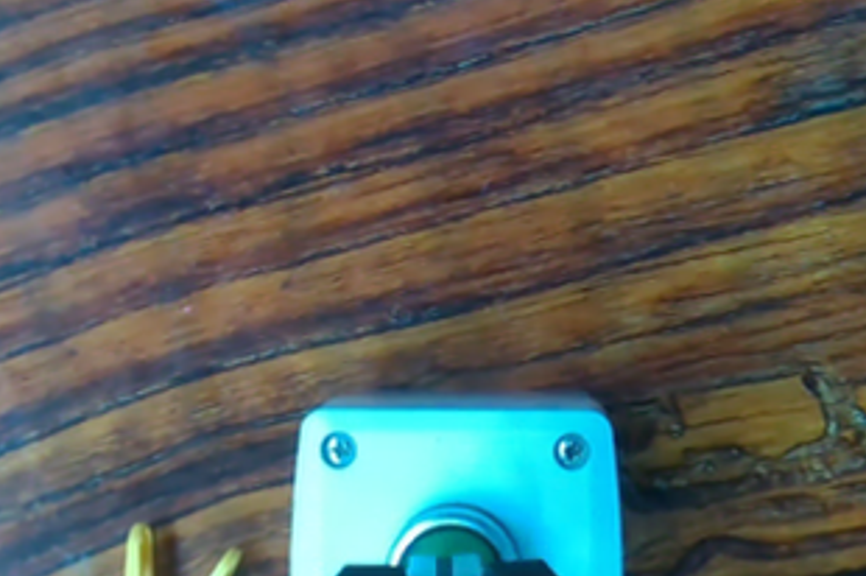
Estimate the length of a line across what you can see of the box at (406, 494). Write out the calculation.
Actual size ~ 7.3 cm
Edges: (291, 496), (617, 493)
Apparent size = sqrt((617 - 291)**2 + (496 - 493)**2) = 326 px
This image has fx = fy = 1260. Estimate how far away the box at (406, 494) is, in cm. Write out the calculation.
Distance from the camera = focal length * actual size / apparent size = 1260 * 7.3 / 326 = 28.2 cm
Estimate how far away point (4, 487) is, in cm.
36.3
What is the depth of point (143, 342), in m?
0.364
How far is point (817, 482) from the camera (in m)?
0.350
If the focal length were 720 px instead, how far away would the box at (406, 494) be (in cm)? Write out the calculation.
Distance from the camera = focal length * actual size / apparent size = 720 * 7.3 / 326 = 16.1 cm
